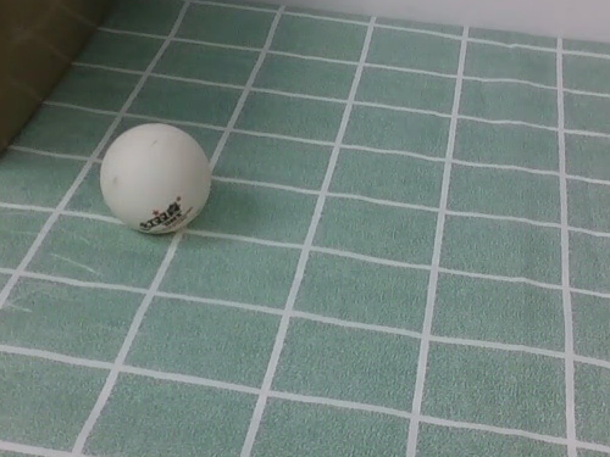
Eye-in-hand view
**Question:** please estimate depth for the surface at x=567, y=14
(in cm)
**Answer:** about 57.6 centimetres

**Question:** Quick check: how far is the surface at x=292, y=28 from the surface at x=393, y=440? (in cm)
**Answer:** about 29.3 centimetres

**Question:** depth of the surface at x=292, y=28
(in cm)
**Answer:** about 57.2 centimetres

**Question:** In this picture, how far from the camera is the surface at x=330, y=193? (in cm)
**Answer:** about 44.5 centimetres

**Question:** For this image, determine the depth of the surface at x=304, y=213. (in cm)
**Answer:** about 43.2 centimetres

**Question:** Give an estimate of the distance between the surface at x=364, y=243 and the surface at x=397, y=308. (in cm)
**Answer:** about 4.0 centimetres

